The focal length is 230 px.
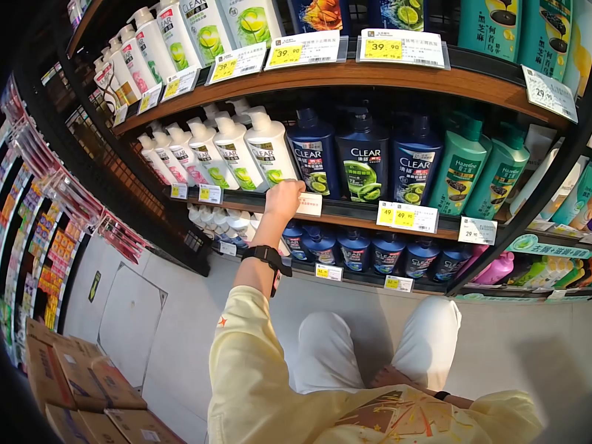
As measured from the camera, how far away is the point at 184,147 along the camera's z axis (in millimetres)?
507

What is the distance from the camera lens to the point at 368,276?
2.392 feet

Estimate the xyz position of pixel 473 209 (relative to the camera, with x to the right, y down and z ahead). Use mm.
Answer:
(365, -24, 365)

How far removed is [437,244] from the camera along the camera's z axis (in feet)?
1.690

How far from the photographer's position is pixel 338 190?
19.50 inches

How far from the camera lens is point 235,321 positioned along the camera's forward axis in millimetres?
249

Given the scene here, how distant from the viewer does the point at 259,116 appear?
1.287 ft

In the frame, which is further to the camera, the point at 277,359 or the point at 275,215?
the point at 275,215

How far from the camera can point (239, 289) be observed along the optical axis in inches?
11.48

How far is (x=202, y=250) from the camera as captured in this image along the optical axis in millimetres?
1005

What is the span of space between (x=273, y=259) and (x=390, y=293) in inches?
23.36

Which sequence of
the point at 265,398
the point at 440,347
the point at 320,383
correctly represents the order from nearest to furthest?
the point at 265,398, the point at 440,347, the point at 320,383

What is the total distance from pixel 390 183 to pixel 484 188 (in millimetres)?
190

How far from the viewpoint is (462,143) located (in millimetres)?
261

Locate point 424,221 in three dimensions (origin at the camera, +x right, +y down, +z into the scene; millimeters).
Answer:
(252, -1, 399)

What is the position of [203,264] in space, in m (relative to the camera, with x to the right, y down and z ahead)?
(-0.439, 0.198, 0.993)

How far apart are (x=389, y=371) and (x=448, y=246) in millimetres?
357

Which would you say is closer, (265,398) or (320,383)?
(265,398)

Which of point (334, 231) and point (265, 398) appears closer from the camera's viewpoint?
point (265, 398)

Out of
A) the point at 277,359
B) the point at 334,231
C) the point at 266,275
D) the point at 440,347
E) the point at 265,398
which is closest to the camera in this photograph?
the point at 265,398

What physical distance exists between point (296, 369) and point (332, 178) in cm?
48.3

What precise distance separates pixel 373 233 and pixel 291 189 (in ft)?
0.885

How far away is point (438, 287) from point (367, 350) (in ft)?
1.162
